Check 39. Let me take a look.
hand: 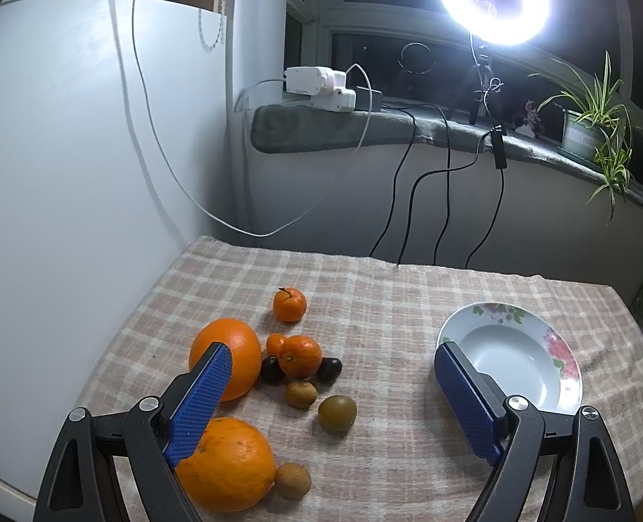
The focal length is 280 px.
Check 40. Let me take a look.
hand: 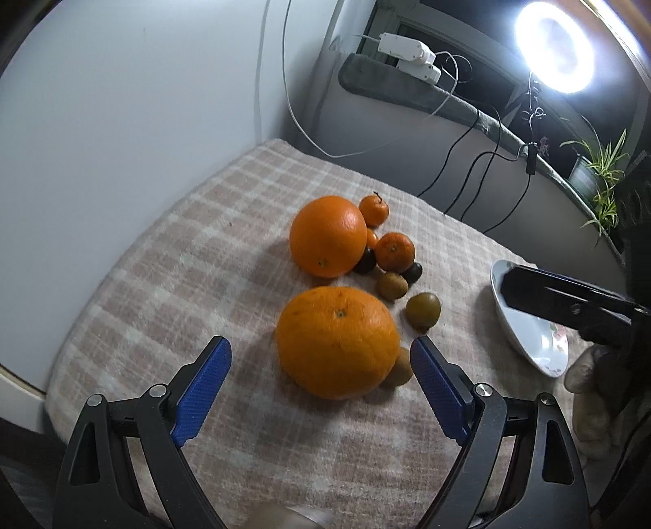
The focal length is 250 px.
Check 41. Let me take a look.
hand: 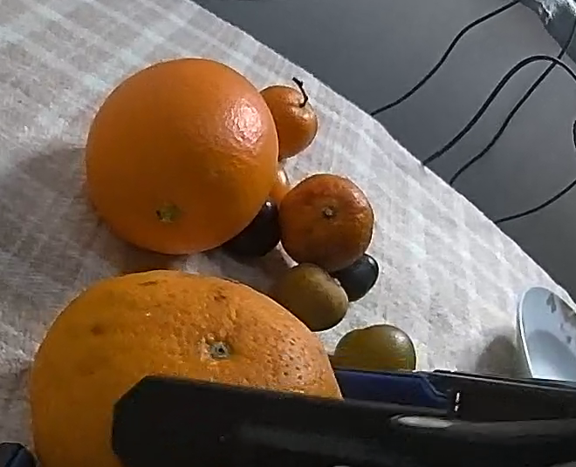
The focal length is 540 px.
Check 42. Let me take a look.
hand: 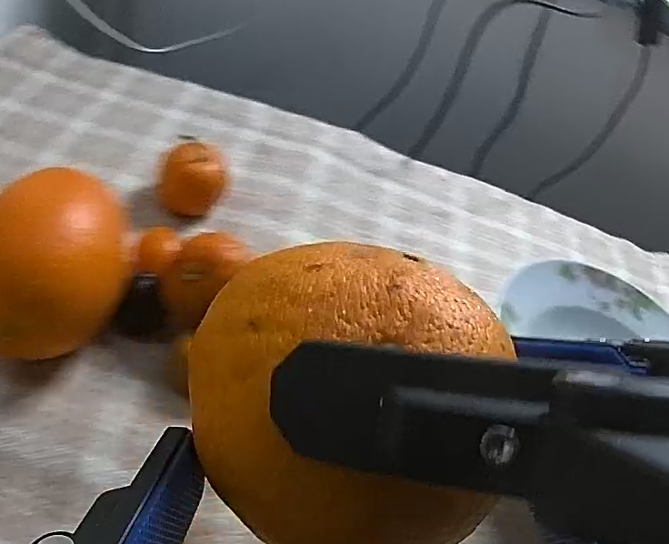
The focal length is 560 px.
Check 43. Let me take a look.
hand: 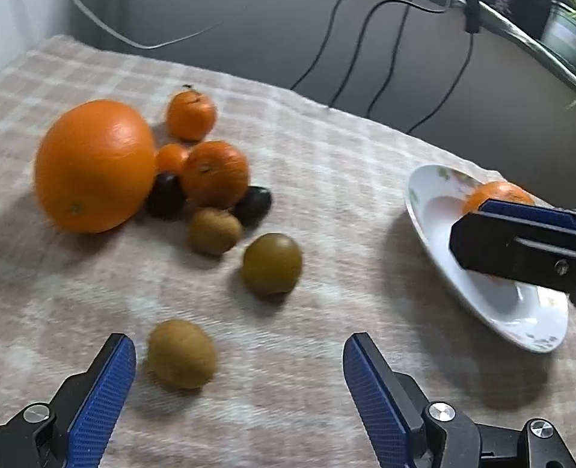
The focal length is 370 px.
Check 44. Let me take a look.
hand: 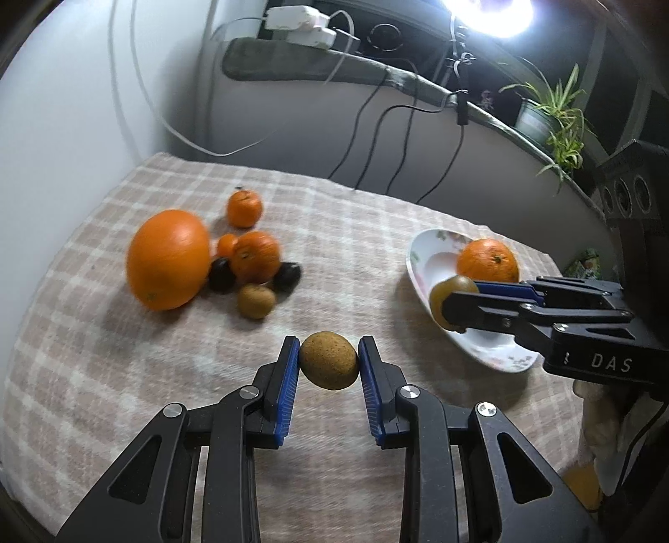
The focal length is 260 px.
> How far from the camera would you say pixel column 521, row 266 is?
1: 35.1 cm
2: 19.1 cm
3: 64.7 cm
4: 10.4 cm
1
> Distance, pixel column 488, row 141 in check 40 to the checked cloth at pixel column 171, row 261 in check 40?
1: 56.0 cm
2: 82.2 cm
1
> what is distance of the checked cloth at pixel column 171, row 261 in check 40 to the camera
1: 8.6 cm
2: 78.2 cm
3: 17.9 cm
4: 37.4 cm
3
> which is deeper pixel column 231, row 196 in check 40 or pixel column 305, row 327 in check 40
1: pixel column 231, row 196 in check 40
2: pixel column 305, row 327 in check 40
1
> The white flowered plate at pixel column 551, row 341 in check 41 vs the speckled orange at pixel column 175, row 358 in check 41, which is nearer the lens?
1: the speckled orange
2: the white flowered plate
1
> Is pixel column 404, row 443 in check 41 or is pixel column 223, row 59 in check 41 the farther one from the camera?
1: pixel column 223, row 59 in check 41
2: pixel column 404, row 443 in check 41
1
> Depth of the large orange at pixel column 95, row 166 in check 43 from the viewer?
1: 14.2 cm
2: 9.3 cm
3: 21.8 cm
1
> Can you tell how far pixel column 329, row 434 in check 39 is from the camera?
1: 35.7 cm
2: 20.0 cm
2
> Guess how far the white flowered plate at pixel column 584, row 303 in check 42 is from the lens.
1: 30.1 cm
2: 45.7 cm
1
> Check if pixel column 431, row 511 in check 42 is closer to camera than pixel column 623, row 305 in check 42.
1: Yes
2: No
1
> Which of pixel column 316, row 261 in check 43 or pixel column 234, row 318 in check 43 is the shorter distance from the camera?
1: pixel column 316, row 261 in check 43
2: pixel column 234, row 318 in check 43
2
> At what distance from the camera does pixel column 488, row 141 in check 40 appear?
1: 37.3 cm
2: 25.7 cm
1
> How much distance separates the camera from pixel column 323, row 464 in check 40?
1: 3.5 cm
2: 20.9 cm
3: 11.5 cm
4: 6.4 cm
3
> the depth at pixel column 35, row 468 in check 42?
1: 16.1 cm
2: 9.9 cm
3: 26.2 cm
1
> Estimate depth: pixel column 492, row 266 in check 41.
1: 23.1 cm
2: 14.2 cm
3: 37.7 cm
3
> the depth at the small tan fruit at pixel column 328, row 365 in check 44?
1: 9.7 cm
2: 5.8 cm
1
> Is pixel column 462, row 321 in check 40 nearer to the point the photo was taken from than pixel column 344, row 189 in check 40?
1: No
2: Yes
2
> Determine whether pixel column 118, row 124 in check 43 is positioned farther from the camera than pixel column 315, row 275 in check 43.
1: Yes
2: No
2
